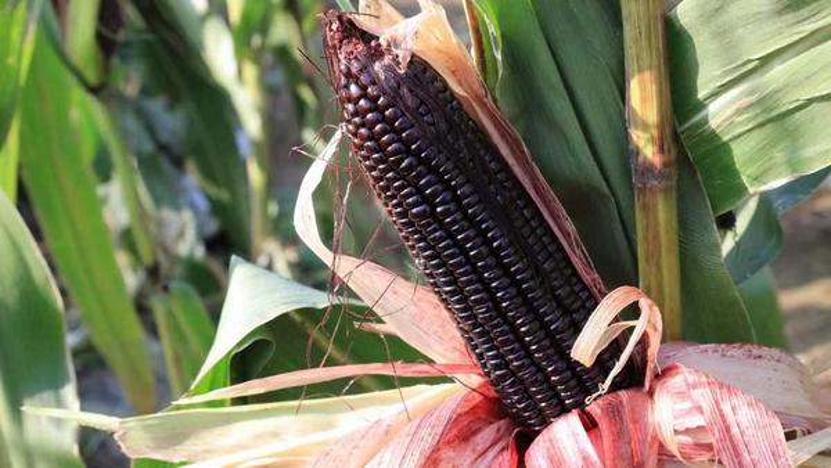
Question: Can you estimate how long the corn cob is?
Answer: 16.9 centimeters

Question: how wide would u say the corn cob is
Answer: 4.6 centimeters

Question: how far apart the corn cob seen at column 466, row 225 and the pink husk leaf seen at column 330, row 377
Answer: 10.3 centimeters

Question: Which object, the green leaf seen at column 79, row 220 or the corn cob, has more distance to the camera?
Answer: the green leaf

